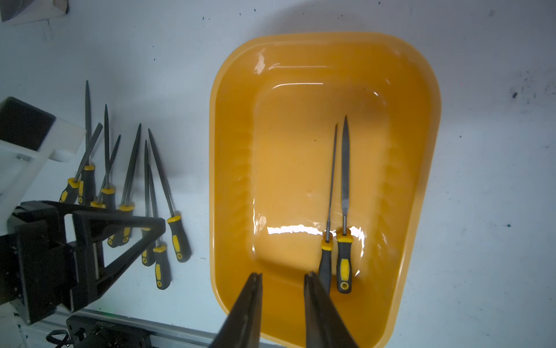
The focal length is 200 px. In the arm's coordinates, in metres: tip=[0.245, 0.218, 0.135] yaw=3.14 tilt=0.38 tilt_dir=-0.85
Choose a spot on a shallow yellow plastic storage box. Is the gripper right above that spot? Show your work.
Shallow yellow plastic storage box: at (290, 82)
Spot straight below the gripper: (309, 199)
Error right in the picture ~ -0.023 m
Error up in the picture ~ 0.117 m
Picture right, in the arm's axes = (cos(yaw), sin(yaw)) = (cos(3.14), sin(3.14)) = (-1.000, 0.002)
Picture up, in the arm's axes = (-sin(yaw), cos(yaw)) = (-0.002, -1.000)
Move = error right * picture right + error up * picture up = -0.023 * (-1.000, 0.002) + 0.117 * (-0.002, -1.000) = (0.023, -0.117) m
Target = tip + move = (0.245, 0.218) + (0.023, -0.117) = (0.268, 0.101) m
Distance to move = sqrt(0.023**2 + (-0.117)**2) = 0.119 m
Lined up (within 0.02 m)? 0.119 >= 0.02, so no
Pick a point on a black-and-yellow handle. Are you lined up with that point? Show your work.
Black-and-yellow handle: at (180, 242)
Spot straight below the gripper: (309, 199)
Error right in the picture ~ -0.174 m
Error up in the picture ~ -0.069 m
Picture right, in the arm's axes = (cos(yaw), sin(yaw)) = (cos(3.14), sin(3.14)) = (-1.000, 0.002)
Picture up, in the arm's axes = (-sin(yaw), cos(yaw)) = (-0.002, -1.000)
Move = error right * picture right + error up * picture up = -0.174 * (-1.000, 0.002) + (-0.069) * (-0.002, -1.000) = (0.174, 0.069) m
Target = tip + move = (0.245, 0.218) + (0.174, 0.069) = (0.419, 0.287) m
Distance to move = sqrt(0.174**2 + 0.069**2) = 0.187 m
Lined up (within 0.02 m)? 0.187 >= 0.02, so no
